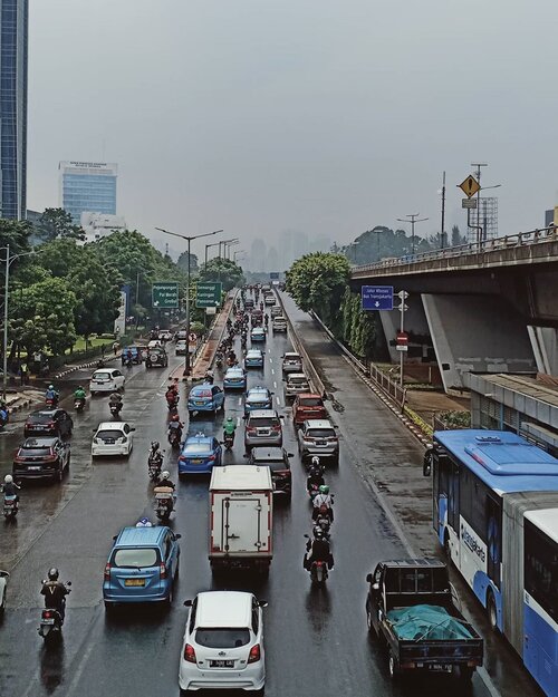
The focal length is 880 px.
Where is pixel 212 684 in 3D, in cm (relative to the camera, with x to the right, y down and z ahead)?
(-98, 496, 1298)

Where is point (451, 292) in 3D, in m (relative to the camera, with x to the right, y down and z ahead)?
(10.31, -3.34, 52.56)

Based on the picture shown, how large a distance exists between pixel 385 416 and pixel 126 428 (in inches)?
625

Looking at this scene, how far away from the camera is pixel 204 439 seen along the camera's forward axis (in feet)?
102

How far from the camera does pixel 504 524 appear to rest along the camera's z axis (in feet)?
48.7

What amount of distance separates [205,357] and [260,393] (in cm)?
2944

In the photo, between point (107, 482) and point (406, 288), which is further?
point (406, 288)

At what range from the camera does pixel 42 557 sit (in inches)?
834

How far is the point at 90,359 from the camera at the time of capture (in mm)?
74562

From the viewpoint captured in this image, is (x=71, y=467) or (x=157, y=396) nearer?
(x=71, y=467)

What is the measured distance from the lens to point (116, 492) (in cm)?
2828

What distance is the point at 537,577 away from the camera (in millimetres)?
13031

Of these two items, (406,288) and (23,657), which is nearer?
(23,657)

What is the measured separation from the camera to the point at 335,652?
15219 millimetres

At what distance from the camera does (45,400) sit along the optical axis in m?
49.3

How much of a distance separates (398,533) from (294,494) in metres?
5.56

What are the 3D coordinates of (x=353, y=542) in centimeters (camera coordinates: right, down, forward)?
(191, 500, 2266)

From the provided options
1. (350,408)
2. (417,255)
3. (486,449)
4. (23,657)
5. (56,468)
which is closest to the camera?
(23,657)

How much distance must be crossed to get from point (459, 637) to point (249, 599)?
332 centimetres

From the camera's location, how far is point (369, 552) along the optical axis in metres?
21.7

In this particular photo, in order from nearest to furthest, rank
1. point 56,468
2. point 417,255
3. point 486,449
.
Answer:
1. point 486,449
2. point 56,468
3. point 417,255

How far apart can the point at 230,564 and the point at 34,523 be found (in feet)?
25.8

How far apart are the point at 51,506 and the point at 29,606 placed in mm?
8802
